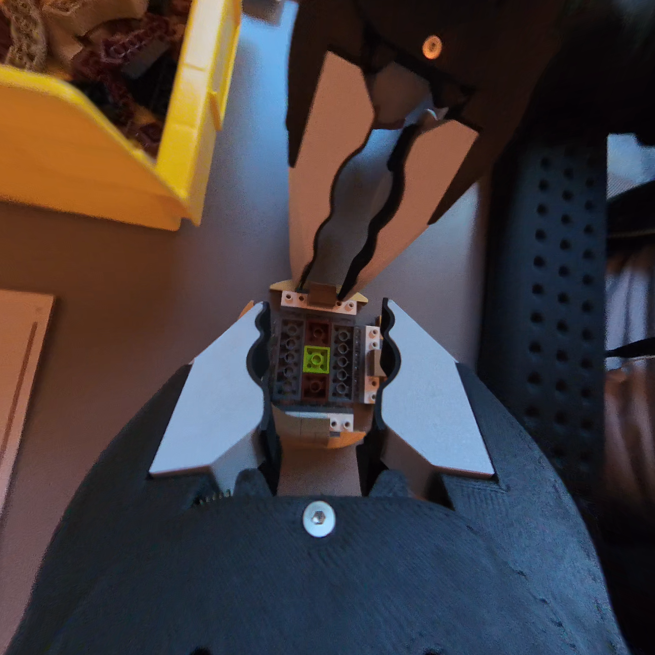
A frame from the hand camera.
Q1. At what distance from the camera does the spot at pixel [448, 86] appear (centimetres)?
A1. 10.8 centimetres

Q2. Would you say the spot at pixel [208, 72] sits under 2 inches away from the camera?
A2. no

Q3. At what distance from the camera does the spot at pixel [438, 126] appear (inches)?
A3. 4.5 inches

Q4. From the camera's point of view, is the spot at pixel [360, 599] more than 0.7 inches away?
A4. yes

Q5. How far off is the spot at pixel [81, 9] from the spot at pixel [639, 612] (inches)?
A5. 19.6 inches

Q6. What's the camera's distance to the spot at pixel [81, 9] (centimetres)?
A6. 15.4 centimetres

